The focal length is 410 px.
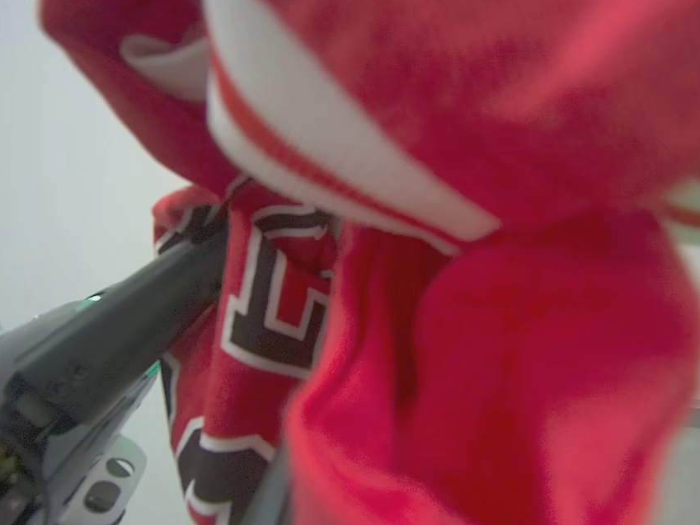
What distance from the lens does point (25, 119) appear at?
78.2cm

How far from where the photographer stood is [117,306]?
111mm

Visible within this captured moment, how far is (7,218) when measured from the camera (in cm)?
76.5

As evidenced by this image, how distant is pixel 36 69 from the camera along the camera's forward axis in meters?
0.784

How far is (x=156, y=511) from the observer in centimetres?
69.8

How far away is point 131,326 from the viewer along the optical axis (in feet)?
0.363

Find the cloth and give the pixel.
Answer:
(499, 337)

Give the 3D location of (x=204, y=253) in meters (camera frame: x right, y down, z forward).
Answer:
(-0.041, -0.003, 0.117)

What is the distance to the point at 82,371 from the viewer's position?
0.339 ft

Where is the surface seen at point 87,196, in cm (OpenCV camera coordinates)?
(-49.6, -12.5, 77.3)

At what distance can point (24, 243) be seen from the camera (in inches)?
29.94
